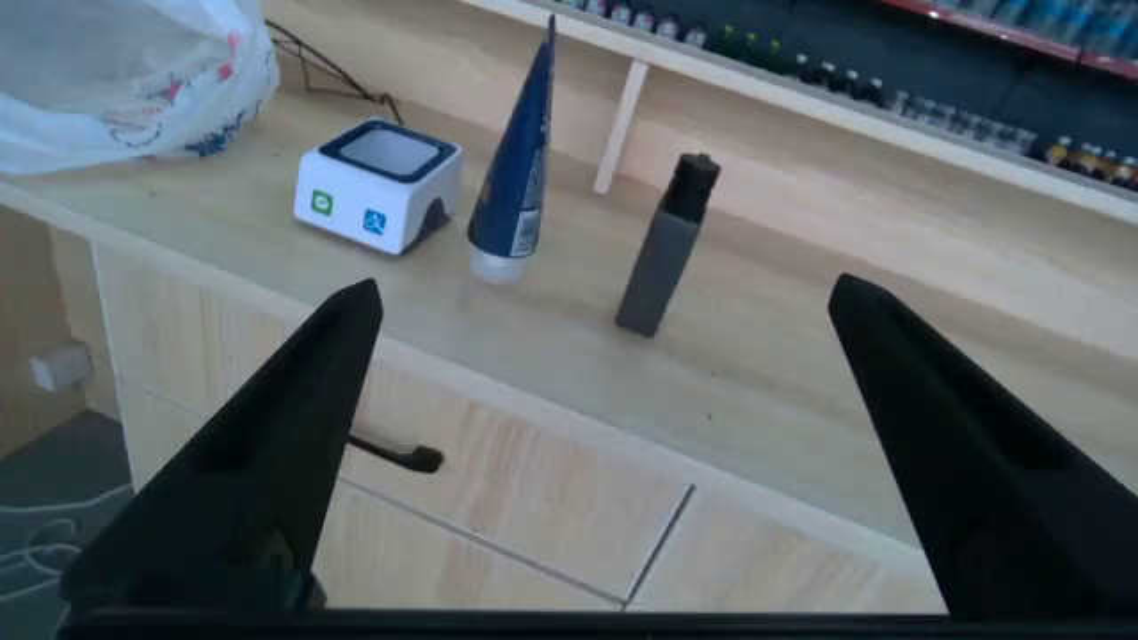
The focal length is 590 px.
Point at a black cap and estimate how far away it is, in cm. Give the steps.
Position in the image: (697, 169)
Opposite edges: (680, 215), (703, 153)
Span in pixels = sqrt((703 - 680)^2 + (215 - 153)^2) = 66 px
Physical span ≈ 4.8 cm
Depth = focal length * physical span / span in pixels = 590 * 4.8 / 66 = 42.9 cm
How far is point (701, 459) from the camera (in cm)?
36.6
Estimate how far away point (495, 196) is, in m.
0.425
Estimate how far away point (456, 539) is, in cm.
43.9
